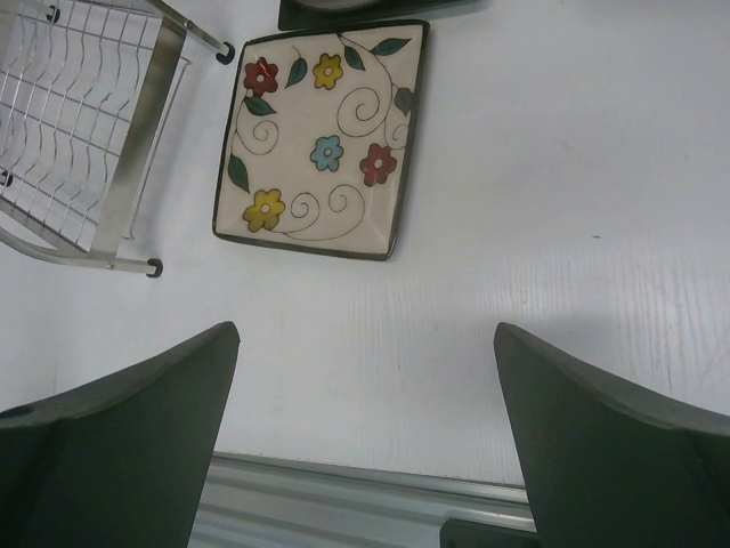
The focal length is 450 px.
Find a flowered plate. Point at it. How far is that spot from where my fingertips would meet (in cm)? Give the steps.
Where the fingertips would meet: at (362, 332), depth ≈ 14.9 cm
Flowered plate: at (317, 147), depth ≈ 42.4 cm
Forward = object depth - fingertip depth = 42.4 - 14.9 = 27.5 cm
Right of the fingertips ≈ -4.5 cm
Down from the fingertips ≈ -14.3 cm
Total distance = sqrt(forward^2 + right^2 + down^2) = sqrt(27.5^2 + (-4.5)^2 + (-14.3)^2) = 31.3 cm
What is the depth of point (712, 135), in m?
0.292
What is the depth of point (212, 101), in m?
0.503
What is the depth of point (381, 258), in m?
0.376
